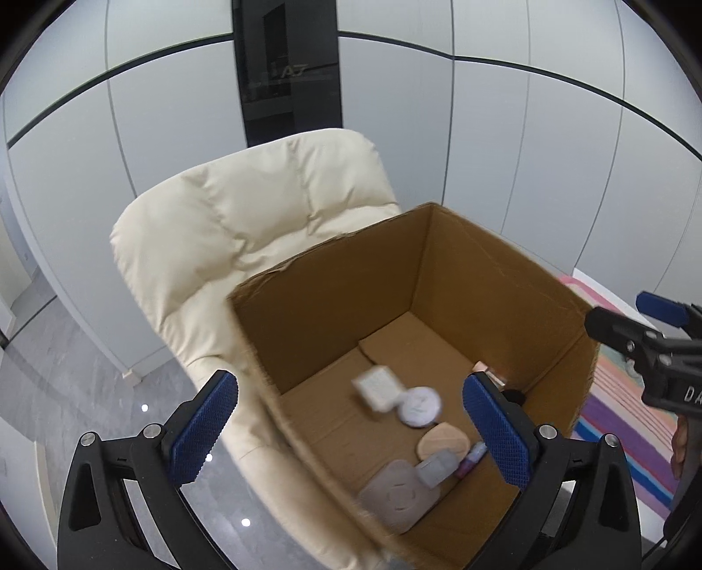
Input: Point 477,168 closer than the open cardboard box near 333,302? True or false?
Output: false
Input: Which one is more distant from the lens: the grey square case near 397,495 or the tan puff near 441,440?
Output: the tan puff
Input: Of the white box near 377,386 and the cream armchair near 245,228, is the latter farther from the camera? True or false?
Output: true
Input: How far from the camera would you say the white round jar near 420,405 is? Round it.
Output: around 32 centimeters
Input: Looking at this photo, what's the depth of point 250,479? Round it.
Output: around 20 centimeters
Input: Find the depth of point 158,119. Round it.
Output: around 47 centimeters
